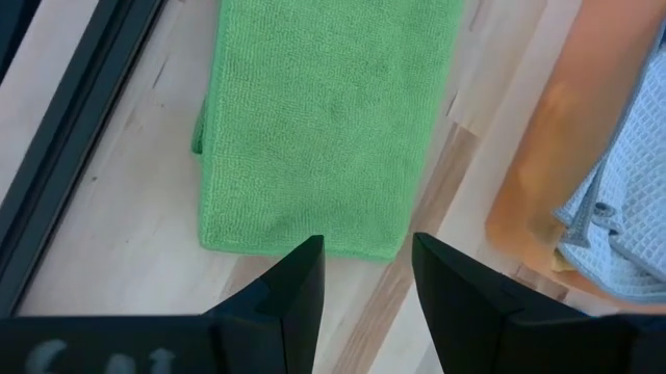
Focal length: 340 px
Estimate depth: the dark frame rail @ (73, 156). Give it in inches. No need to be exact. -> 7
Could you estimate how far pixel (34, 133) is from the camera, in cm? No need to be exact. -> 16
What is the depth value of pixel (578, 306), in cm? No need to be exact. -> 33
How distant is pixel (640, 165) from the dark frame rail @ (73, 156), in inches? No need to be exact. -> 15
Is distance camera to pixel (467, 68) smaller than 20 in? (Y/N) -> Y
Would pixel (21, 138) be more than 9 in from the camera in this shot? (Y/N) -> N
